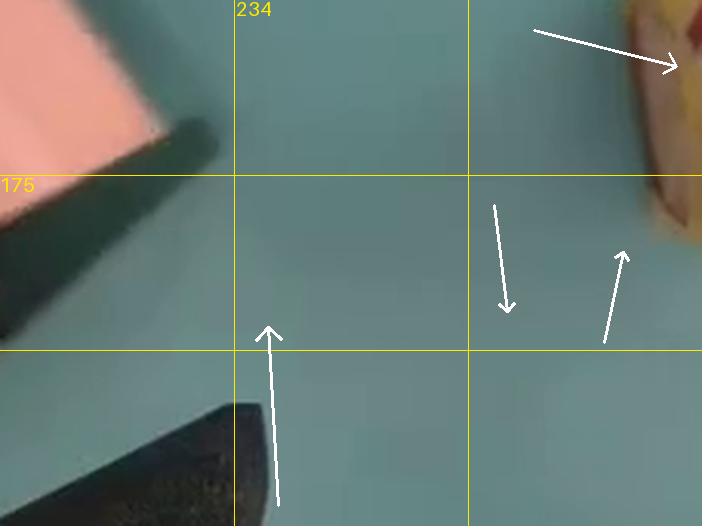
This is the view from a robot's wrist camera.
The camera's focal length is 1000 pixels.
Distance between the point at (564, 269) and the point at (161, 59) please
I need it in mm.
127 mm
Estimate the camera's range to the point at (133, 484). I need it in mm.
89 mm
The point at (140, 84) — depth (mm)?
287 mm
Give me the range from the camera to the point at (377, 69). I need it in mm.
285 mm
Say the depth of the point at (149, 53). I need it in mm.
285 mm
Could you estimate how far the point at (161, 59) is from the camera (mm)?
285 mm
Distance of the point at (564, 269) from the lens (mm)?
294 mm
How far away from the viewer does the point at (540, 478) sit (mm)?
305 mm
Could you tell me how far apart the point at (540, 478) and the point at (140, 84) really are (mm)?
163 mm
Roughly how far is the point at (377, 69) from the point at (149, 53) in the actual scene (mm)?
61 mm
